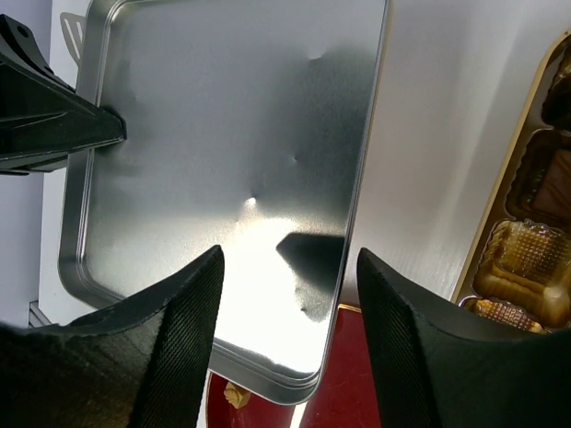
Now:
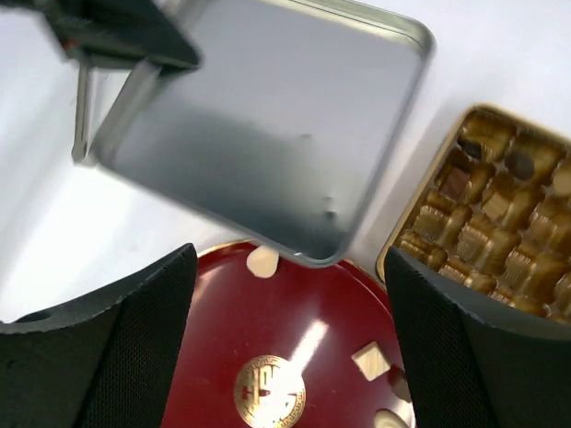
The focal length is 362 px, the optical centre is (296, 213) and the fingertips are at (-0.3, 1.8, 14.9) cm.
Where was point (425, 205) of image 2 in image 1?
[517, 220]
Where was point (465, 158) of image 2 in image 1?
out of view
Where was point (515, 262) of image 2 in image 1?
out of view
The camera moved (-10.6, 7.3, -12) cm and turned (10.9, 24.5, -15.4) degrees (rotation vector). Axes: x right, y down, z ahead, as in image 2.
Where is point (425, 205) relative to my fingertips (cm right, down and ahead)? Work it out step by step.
In image 1: (517, 220)
Lens distortion: small
With the camera's turn undone = (517, 220) rotated by (-10.9, -24.5, 15.4) degrees = (328, 317)
Disparity in y = 317 − 205 = 112 px
Pixels from centre = 317 − 213 = 104 px
Depth = (focal length × move down − pixels from centre × move ahead) / disparity = (362 × 7.3 − 104 × (-12)) / 112 = (2642.6 − (-1248)) / 112 = 3890.6 / 112 = 34.7 cm
Right of the camera = (x − centre x) × depth / focal length = (425 − 296) × 34.7 / 362 = 12.4 cm
Down from the camera = (y − centre y) × depth / focal length = (205 − 213) × 34.7 / 362 = -0.8 cm
From the fingertips = (right, down, depth) − fingertips = (12.4, -0.8, 34.7) − (-0.3, 1.8, 14.9) = (12.7, -2.6, 19.8) cm
Between the fingers? no
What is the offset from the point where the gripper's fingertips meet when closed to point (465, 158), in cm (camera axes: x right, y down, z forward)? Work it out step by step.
In image 1: out of view, so can't triangulate
Depth ≈ 32.6 cm
Right of the camera ≈ 15.4 cm
Down from the camera ≈ -4.9 cm
From the fingertips = (right, down, depth) − fingertips = (15.4, -4.9, 32.6) − (-0.3, 1.8, 14.9) = (15.7, -6.7, 17.7) cm
Between the fingers? no
